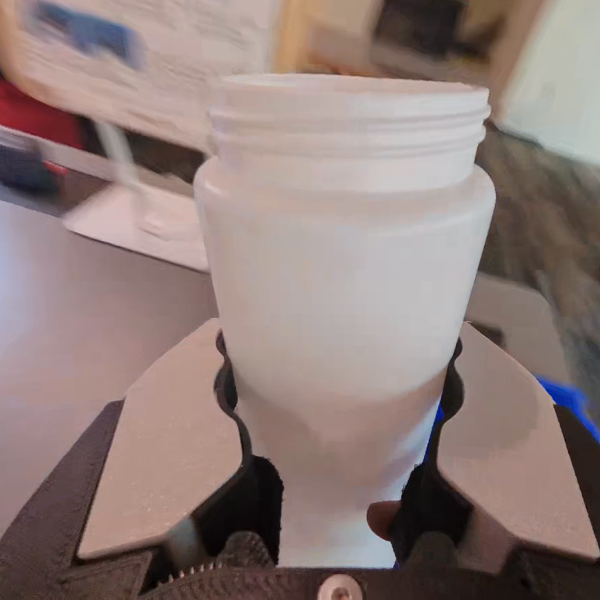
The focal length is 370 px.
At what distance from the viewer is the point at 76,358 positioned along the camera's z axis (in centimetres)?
41.0

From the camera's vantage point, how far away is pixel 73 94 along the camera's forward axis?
1.616 ft

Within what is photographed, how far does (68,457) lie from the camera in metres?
0.076

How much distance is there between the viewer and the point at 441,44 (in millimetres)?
2005

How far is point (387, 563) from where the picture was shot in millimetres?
124

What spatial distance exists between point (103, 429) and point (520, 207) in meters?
3.218

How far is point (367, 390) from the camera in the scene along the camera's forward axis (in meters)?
0.089

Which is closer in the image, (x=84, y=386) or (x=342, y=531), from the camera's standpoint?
(x=342, y=531)

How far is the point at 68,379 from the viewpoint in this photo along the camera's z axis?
1.280 ft

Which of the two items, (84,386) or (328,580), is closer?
(328,580)

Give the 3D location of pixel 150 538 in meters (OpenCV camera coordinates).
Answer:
(-0.024, 0.040, 0.059)

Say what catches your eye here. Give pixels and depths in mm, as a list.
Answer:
- white plastic bottle (342, 247): 71 mm

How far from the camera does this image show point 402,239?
70 mm

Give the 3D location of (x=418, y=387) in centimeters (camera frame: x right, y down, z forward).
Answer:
(3.3, 2.4, 9.4)

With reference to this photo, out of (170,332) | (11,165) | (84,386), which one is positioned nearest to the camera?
(84,386)

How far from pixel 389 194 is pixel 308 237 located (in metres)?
0.017

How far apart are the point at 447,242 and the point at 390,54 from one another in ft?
6.902
